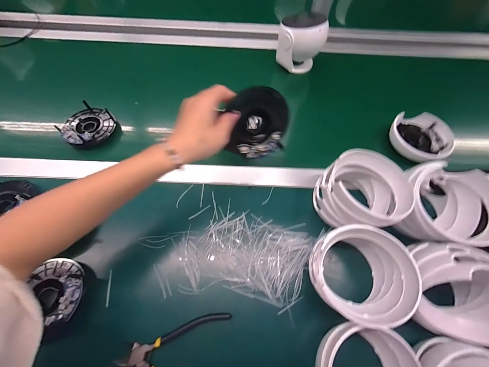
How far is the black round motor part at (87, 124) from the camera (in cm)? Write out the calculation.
Opposite edges: (68, 143), (107, 109)
True span: about 10.8 cm
Span in the image = sqrt((107 - 68)^2 + (143 - 109)^2) = 52 px
Focal length: about 210 px
Distance from the camera = focal length * true span / span in the image = 210 * 10.8 / 52 = 43.6 cm
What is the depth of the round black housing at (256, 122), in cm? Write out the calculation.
Opposite edges: (256, 85), (256, 158)
True span: about 10.6 cm
Span in the image = 158 - 85 = 73 px
Distance from the camera = focal length * true span / span in the image = 210 * 10.6 / 73 = 30.5 cm
